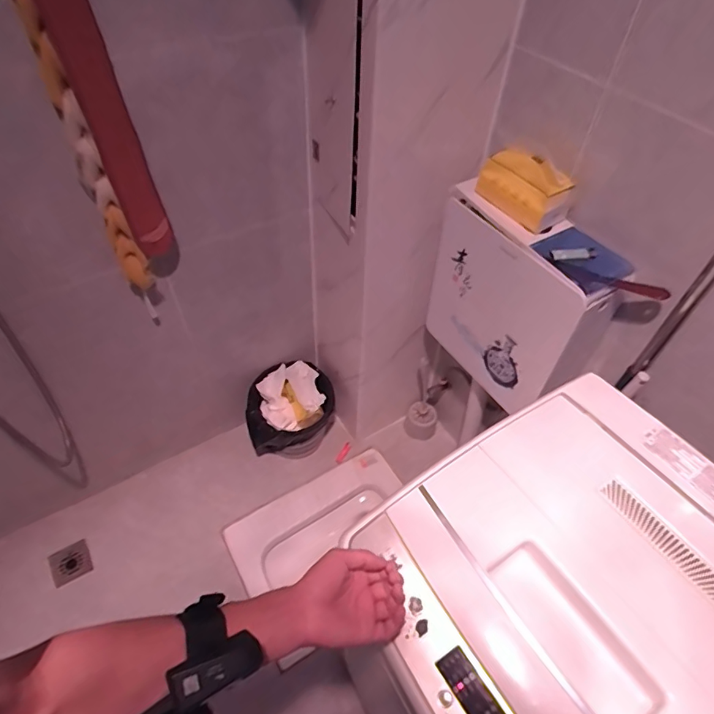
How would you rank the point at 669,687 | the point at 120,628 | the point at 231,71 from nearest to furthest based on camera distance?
the point at 120,628, the point at 669,687, the point at 231,71

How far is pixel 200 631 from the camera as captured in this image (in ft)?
1.39

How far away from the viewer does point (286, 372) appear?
1.58m

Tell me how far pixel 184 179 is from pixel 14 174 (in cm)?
29.6

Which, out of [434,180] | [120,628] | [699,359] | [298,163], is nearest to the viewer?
[120,628]

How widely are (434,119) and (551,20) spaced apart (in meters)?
0.24

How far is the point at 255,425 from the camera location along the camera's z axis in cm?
144.9

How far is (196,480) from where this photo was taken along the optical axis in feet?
5.27

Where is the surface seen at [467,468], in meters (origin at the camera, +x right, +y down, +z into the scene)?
(0.156, 0.158, 0.680)

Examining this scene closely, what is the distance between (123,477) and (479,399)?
1.18 metres

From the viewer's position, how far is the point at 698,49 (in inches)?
26.15

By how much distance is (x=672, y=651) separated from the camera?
21.37 inches

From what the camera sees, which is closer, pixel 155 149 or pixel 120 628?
pixel 120 628

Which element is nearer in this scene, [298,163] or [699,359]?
[699,359]

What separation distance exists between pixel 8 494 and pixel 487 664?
1406mm

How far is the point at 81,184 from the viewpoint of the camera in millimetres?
906

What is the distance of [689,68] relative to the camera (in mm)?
682

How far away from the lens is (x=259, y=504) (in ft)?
5.16

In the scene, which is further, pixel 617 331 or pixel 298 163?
pixel 298 163

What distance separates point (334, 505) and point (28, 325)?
100.3cm

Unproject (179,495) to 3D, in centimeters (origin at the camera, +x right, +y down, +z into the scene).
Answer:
(-58.1, 45.3, 158.2)

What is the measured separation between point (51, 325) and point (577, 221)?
1.20 m

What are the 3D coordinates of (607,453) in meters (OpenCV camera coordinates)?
(0.355, 0.137, 0.685)
